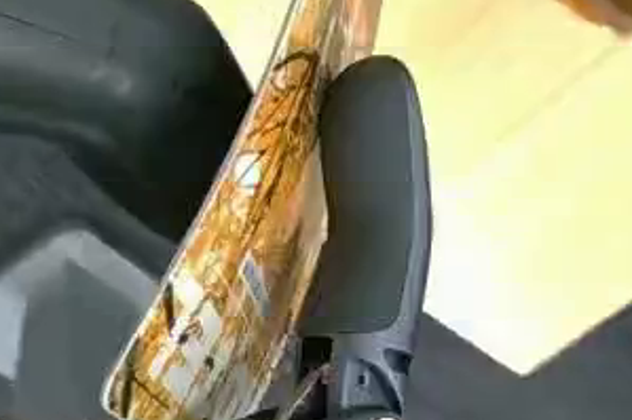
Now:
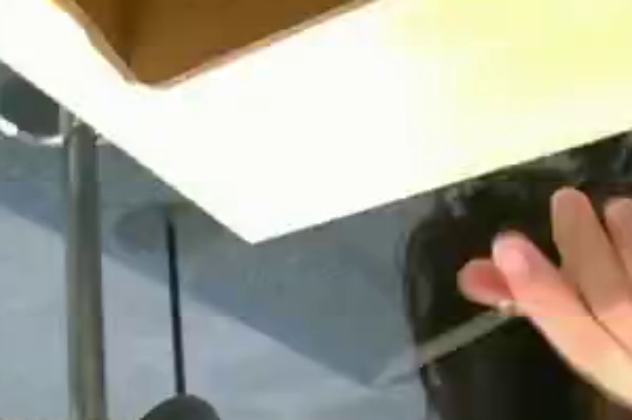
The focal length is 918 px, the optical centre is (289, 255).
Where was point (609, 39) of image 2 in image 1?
out of view
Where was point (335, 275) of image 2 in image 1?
out of view
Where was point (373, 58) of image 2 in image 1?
out of view
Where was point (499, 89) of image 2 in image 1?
out of view
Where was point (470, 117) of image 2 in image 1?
out of view
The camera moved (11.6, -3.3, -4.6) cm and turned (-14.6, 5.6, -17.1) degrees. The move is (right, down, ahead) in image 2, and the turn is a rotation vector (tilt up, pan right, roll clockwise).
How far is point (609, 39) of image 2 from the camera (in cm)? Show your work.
Same point in image 1: out of view, so can't triangulate
Depth ~ 49.1 cm
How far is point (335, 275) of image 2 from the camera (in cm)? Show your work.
Same point in image 1: out of view, so can't triangulate
Depth ~ 299.0 cm
